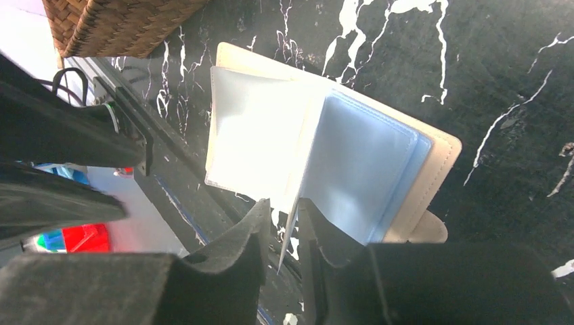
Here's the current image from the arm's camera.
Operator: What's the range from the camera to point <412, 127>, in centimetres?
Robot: ~14 cm.
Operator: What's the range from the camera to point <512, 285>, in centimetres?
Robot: ~3 cm.
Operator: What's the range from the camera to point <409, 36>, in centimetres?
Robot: ~14 cm.
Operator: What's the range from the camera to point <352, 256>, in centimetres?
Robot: ~7 cm.
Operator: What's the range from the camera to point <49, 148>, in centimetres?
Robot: ~14 cm.
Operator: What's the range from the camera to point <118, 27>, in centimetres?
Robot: ~24 cm.
